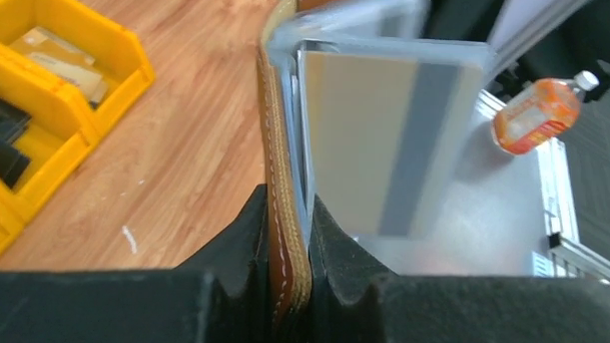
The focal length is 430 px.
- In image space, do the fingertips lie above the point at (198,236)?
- Yes.
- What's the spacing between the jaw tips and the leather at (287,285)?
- 7.0cm.
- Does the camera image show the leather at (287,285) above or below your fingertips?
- Below.
